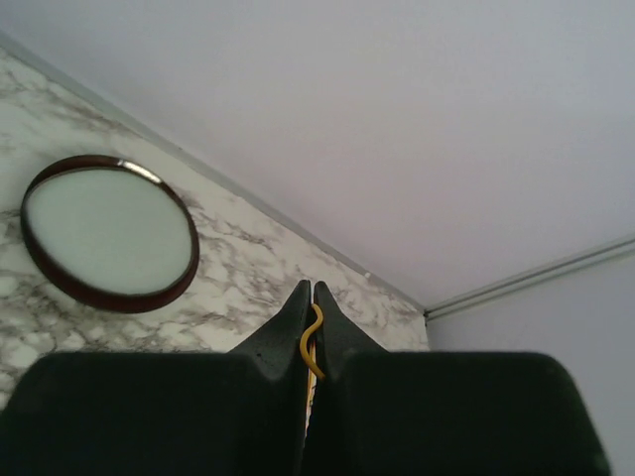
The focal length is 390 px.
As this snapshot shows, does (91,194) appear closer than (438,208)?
Yes

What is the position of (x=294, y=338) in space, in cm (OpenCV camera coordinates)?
(-0.5, 2.3, 9.0)

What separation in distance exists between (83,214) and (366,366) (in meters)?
0.478

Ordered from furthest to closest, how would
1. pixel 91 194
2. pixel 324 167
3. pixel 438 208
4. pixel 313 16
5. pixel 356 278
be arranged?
pixel 356 278
pixel 438 208
pixel 324 167
pixel 313 16
pixel 91 194

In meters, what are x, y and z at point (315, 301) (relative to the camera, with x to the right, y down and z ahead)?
(-0.001, 0.020, 0.122)

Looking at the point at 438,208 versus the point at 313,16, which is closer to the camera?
the point at 313,16

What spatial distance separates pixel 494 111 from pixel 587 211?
36.2 centimetres

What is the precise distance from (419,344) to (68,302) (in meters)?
0.765

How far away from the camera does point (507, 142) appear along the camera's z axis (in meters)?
0.636

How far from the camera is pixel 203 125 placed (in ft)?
2.001

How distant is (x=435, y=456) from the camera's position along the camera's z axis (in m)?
0.029

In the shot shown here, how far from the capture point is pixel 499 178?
27.68 inches

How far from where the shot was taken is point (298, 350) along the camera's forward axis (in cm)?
8.3

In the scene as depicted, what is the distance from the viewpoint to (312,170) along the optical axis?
687 mm

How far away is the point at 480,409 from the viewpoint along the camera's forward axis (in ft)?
0.101

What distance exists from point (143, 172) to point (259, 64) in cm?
21.5

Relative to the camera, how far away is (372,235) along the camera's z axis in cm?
83.3

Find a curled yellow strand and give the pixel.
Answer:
(305,347)
